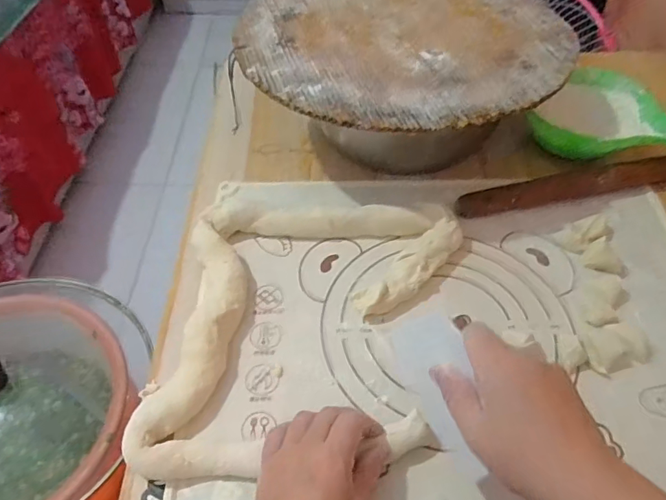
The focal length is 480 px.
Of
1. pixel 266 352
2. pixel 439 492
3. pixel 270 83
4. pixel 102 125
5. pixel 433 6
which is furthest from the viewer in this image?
pixel 102 125

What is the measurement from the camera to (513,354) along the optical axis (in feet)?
0.960

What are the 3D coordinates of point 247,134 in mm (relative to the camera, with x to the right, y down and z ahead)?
(-109, -143, 624)

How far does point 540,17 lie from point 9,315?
2.433ft

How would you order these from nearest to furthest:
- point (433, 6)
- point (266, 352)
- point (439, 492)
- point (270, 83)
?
1. point (439, 492)
2. point (266, 352)
3. point (270, 83)
4. point (433, 6)

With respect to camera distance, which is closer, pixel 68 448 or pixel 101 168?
pixel 68 448

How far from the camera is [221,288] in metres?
0.449

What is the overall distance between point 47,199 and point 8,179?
140 millimetres

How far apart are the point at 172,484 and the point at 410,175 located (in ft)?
1.382

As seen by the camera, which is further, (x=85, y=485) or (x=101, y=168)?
(x=101, y=168)

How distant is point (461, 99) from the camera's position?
466 millimetres

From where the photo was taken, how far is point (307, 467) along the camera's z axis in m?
0.311

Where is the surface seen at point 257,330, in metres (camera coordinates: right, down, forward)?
(-0.071, 0.077, 0.448)

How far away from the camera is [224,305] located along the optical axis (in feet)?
1.437

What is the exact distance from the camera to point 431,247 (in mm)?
483

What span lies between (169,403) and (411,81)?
36.7cm

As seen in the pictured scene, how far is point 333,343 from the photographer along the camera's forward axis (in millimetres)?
439

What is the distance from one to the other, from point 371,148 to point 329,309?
217mm

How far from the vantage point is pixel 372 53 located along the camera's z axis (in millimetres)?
523

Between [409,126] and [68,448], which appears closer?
[409,126]

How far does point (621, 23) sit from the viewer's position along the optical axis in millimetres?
909

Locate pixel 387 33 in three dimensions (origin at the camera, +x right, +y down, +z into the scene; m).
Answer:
(0.058, -0.233, 0.550)

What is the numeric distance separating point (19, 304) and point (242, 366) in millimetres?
378
